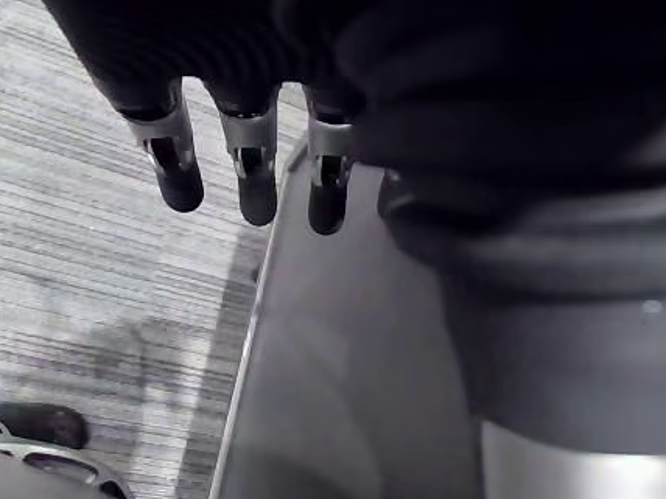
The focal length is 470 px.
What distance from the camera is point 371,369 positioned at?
0.534ft

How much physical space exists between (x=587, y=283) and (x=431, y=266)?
21mm

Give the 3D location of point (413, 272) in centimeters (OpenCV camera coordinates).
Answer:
(2.6, 0.8, 15.4)

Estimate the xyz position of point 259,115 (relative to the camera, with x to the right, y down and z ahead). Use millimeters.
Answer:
(-21, -38, 134)

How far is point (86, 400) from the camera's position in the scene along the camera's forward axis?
1.682 feet

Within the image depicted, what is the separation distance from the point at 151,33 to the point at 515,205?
63 millimetres

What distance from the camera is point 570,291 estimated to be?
66mm

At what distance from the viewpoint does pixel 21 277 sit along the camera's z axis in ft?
1.652

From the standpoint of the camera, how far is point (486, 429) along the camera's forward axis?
0.267ft

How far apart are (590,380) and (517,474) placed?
0.022 metres

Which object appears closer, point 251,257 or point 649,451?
point 649,451

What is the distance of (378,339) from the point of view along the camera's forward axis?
0.163 metres

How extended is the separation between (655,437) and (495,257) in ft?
0.116

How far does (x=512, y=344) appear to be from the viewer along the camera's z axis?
74mm

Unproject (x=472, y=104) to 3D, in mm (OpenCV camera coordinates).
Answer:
(17, -17, 58)

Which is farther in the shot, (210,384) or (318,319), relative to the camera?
(210,384)

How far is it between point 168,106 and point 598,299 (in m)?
0.098

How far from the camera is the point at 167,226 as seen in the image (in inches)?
22.46

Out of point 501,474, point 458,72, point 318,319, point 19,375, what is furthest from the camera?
point 19,375

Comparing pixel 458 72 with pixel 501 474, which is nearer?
pixel 458 72

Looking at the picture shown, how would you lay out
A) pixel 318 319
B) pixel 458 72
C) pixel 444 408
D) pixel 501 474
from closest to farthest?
pixel 458 72
pixel 501 474
pixel 444 408
pixel 318 319

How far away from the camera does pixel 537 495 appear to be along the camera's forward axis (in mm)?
78

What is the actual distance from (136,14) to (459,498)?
12.2cm
